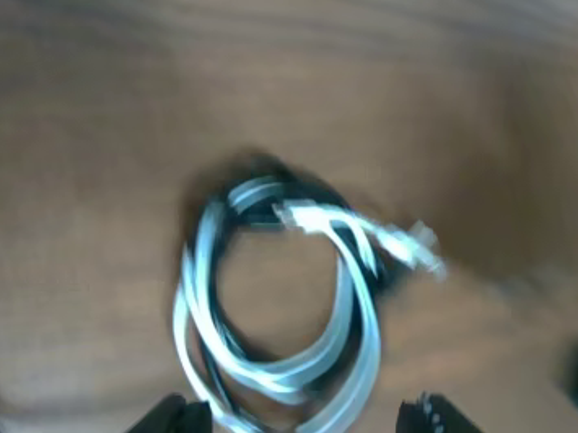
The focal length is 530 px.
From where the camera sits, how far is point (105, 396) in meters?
0.213

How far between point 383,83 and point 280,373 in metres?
0.175

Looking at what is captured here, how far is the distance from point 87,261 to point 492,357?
24.9 cm

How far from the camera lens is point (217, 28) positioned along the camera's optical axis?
0.263 meters

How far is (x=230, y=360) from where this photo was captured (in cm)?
24.2

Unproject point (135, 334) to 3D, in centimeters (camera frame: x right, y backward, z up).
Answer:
(-6.4, -22.3, -5.0)

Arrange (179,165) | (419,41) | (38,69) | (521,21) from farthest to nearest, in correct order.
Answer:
(521,21) → (419,41) → (179,165) → (38,69)

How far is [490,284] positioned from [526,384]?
7.4cm

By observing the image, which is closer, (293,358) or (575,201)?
(293,358)

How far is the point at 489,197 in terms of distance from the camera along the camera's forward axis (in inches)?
13.64

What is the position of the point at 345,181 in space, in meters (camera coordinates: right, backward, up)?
(0.031, -0.289, 0.019)

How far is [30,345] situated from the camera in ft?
0.665

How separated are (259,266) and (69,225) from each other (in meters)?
0.087

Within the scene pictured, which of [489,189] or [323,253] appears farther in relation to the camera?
[489,189]

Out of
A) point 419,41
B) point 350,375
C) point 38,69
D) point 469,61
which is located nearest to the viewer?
point 38,69

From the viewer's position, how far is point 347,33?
0.999 ft

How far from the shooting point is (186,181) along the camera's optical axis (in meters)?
0.244

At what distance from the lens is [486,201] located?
0.344 meters

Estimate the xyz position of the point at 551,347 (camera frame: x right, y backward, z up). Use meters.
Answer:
(0.183, -0.359, -0.092)

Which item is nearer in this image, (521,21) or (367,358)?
(367,358)

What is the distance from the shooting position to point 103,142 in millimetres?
228

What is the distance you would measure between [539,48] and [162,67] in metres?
0.298

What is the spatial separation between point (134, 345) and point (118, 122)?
9.5 centimetres
